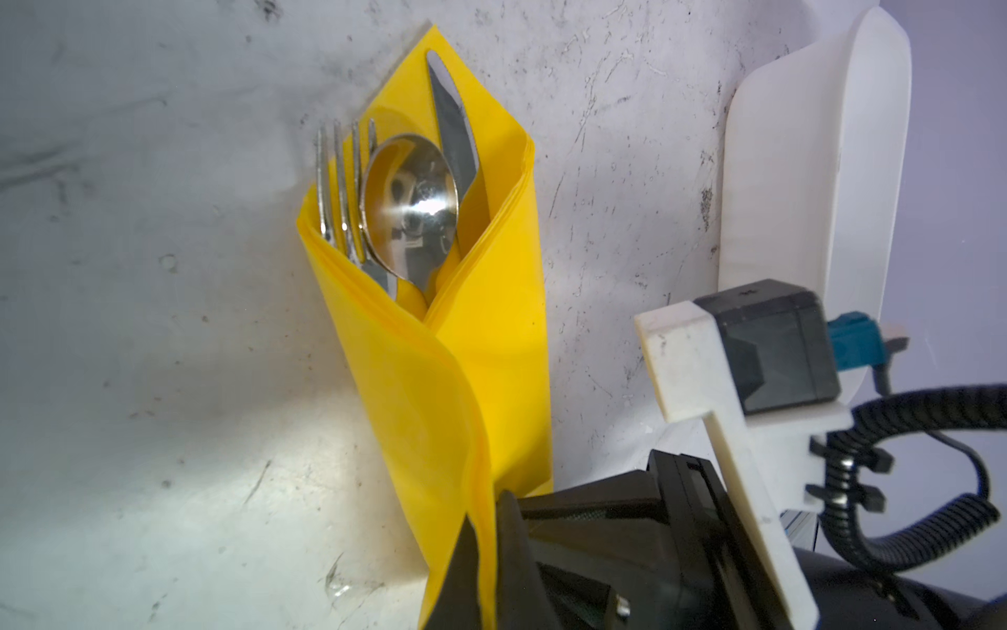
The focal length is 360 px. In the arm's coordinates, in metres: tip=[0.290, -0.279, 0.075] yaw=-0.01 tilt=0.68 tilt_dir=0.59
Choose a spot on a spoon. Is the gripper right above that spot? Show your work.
Spoon: at (410, 195)
Going straight down, the gripper lands at: (409, 433)
Offset right in the picture ≈ -0.004 m
Offset up in the picture ≈ 0.083 m
Picture right, in the arm's axes = (cos(yaw), sin(yaw)) = (cos(-0.01), sin(-0.01)) = (1.000, -0.010)
Picture up, in the arm's axes = (-sin(yaw), cos(yaw)) = (0.010, 1.000)
Move = offset right × picture right + offset up × picture up = -0.004 × (1.000, -0.010) + 0.083 × (0.010, 1.000) = (-0.003, 0.083) m
New position = tip + move = (0.290, -0.279) + (-0.003, 0.083) = (0.287, -0.196) m
Length of the move = √((-0.003)² + 0.083²) = 0.083 m
Lined up (within 0.02 m)? 0.083 ≥ 0.02, so no
